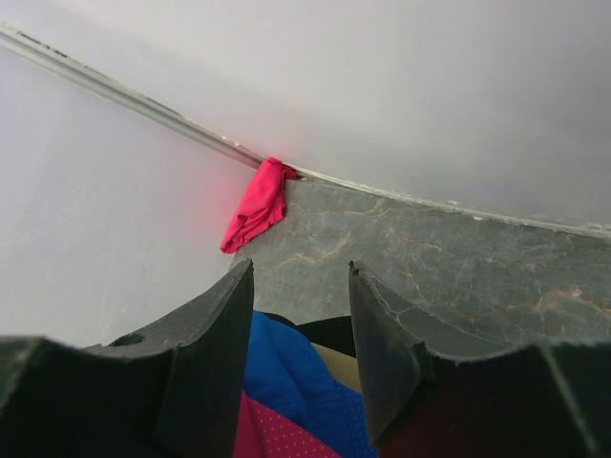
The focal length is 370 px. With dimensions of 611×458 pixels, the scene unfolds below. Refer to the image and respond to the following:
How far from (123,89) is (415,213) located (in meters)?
0.581

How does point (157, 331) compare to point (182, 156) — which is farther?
point (182, 156)

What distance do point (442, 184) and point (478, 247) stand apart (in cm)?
7.6

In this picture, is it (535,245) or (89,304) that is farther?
(89,304)

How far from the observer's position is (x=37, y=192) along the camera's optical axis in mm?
672

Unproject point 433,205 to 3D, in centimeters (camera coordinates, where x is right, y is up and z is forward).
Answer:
(13.8, 2.6, 40.0)

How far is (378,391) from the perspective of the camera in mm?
87

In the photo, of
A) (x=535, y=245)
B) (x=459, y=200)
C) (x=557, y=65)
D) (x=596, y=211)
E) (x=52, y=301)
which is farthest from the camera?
(x=52, y=301)

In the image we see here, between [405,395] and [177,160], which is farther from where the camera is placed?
[177,160]

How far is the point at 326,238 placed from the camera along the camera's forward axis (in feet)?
1.800

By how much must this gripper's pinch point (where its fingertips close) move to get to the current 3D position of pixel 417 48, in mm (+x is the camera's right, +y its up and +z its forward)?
(49, 94, 7)

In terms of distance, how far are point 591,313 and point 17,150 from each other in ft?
2.719

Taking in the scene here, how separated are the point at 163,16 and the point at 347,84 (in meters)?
0.129

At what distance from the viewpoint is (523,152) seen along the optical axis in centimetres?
20.6

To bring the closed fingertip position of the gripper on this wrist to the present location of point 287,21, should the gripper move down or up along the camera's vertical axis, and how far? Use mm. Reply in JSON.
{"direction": "up", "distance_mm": 118}

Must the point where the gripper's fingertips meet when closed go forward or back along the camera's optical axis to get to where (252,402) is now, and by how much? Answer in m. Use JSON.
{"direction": "forward", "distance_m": 0.034}

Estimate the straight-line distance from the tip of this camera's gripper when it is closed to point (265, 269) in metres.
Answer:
0.521

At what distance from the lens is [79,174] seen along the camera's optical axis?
0.698 meters

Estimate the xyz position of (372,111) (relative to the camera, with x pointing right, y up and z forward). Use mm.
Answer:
(43, 76, 238)

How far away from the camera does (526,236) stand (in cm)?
31.6

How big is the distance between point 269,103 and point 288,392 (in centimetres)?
23.4

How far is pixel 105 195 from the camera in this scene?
2.380ft

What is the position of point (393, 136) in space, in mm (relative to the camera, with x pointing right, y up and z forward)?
(63, 67, 266)

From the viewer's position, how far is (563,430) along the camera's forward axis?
0.032 metres

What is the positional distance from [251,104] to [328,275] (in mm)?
256

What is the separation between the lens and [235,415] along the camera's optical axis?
0.103 meters

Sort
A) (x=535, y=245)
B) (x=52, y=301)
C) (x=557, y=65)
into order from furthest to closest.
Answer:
(x=52, y=301)
(x=535, y=245)
(x=557, y=65)
